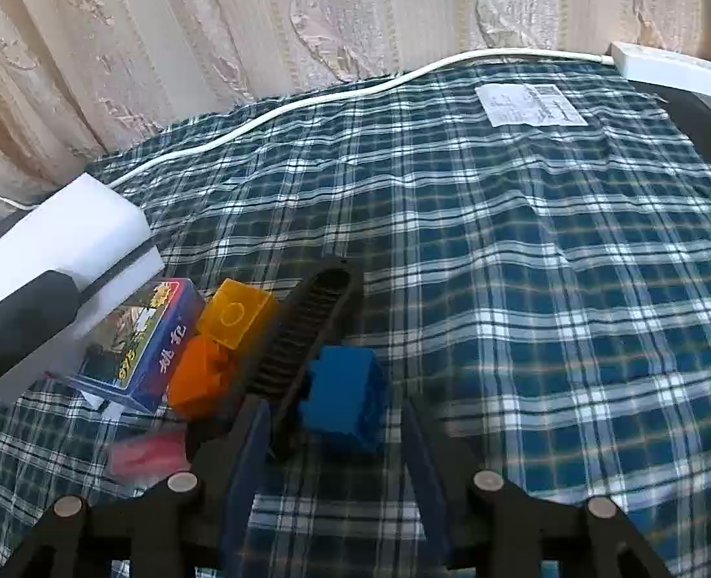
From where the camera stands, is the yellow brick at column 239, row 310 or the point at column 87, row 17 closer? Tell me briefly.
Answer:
The yellow brick at column 239, row 310 is the nearer one.
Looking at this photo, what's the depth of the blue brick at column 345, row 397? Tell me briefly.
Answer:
Estimated at 0.128 m.
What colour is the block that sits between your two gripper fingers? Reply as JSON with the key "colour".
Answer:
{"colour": "blue"}
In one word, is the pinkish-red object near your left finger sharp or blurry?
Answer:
Blurry
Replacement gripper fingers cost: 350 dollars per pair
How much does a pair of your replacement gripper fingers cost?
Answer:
350 dollars
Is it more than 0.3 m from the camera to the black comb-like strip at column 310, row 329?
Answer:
no
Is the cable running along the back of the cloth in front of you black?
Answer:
No, it's white.
